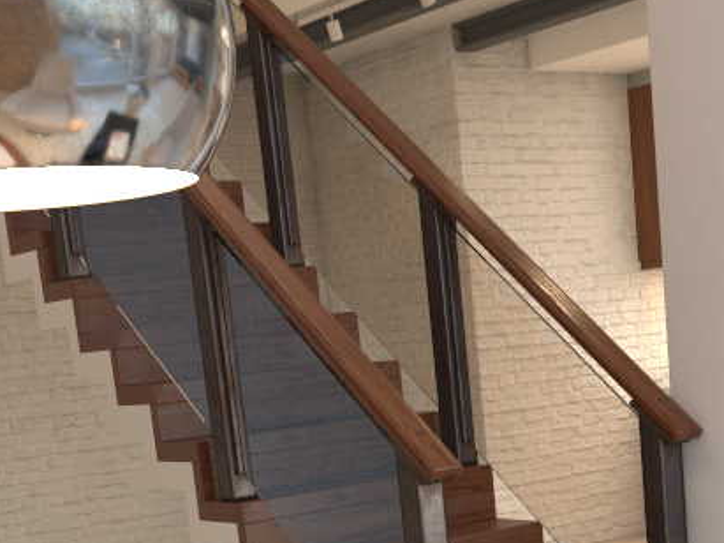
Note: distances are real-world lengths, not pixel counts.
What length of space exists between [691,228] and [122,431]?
6.98ft

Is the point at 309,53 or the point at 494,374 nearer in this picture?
the point at 494,374

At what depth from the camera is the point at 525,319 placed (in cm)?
510

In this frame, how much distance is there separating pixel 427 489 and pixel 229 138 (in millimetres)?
2842

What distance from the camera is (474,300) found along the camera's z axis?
5.33 m

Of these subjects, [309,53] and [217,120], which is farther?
[309,53]

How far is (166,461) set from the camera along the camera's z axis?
206 inches

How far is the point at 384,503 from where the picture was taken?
4.25m

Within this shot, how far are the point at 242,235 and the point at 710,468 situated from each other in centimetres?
154

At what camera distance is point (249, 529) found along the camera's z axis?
15.9 feet

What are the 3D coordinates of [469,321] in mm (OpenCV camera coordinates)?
(364, 166, 5356)

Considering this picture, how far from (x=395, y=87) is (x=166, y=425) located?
15.5 feet

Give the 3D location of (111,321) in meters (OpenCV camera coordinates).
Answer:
(-0.89, 0.19, 5.75)

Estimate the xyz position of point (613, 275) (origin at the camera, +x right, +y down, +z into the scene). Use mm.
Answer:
(1554, 19, 9729)

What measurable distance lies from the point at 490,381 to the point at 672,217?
961 mm

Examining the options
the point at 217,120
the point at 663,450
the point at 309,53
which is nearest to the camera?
the point at 217,120

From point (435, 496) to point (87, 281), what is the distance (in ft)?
6.80

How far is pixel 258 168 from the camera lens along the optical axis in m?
6.45

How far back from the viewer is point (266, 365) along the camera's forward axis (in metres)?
4.73

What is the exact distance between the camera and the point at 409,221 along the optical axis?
561 centimetres

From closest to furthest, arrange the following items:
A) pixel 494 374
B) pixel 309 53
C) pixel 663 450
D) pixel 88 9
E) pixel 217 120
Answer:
pixel 88 9
pixel 217 120
pixel 663 450
pixel 494 374
pixel 309 53

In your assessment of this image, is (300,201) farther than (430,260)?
Yes

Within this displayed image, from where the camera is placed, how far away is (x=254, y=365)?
479 cm
